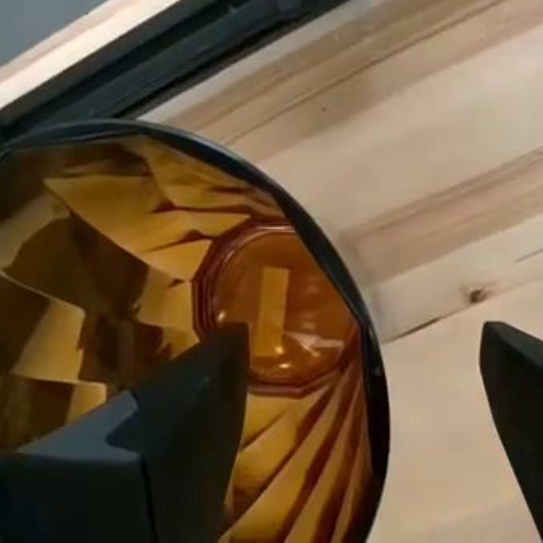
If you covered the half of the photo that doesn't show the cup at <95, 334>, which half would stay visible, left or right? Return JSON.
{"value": "left"}
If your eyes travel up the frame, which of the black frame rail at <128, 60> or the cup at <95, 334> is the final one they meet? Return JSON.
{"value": "the black frame rail"}
